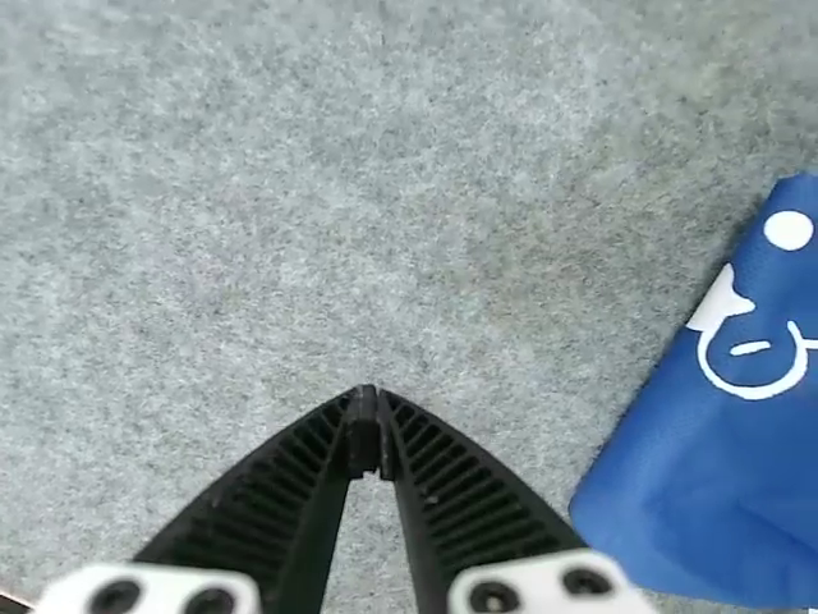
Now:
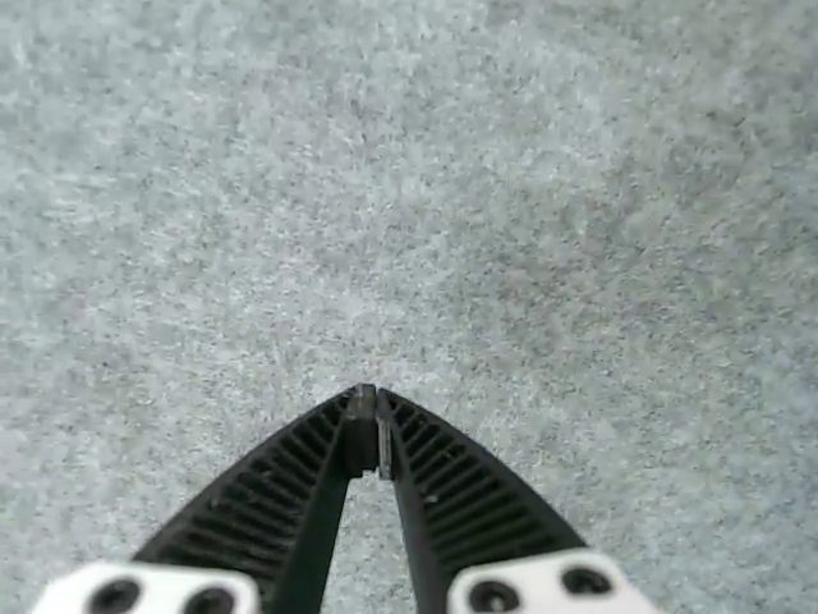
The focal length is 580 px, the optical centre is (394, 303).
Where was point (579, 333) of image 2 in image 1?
[528, 267]
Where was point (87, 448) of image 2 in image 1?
[44, 285]
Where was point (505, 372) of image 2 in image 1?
[457, 289]
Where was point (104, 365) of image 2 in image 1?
[78, 206]
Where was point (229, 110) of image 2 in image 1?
out of view
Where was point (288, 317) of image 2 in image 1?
[272, 198]
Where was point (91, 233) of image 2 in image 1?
[91, 71]
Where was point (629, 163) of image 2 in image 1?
[608, 125]
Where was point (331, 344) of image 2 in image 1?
[307, 232]
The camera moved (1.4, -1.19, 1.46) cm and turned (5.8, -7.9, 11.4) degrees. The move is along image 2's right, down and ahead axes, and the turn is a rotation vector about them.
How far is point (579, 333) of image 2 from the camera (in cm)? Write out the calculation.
Same point in image 1: (528, 267)
Lens distortion: small
With the camera's turn undone = (528, 267) rotated by (-5.8, 7.9, -11.4) degrees = (610, 290)
Disparity in y = 290 - 333 = -43 px
Pixels from centre = 290 - 303 = -13 px
Depth = (focal length * move down - pixels from centre * move ahead) / disparity = (580 * (-1.19) - (-13) * 1.46) / (-43) = (-690.2 - (-18.98)) / (-43) = -671.22 / (-43) = 15.6 cm
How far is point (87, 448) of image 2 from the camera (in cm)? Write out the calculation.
Same point in image 1: (44, 285)
Lens distortion: small
With the camera's turn undone = (44, 285) rotated by (-5.8, 7.9, -11.4) degrees = (151, 400)
Disparity in x = 151 - 87 = 64 px
Pixels from centre = 151 - 394 = -243 px
Depth = (focal length * move right - pixels from centre * move ahead) / disparity = (580 * 1.4 - (-243) * 1.46) / 64 = (812 - (-354.78)) / 64 = 1166.78 / 64 = 18.2 cm
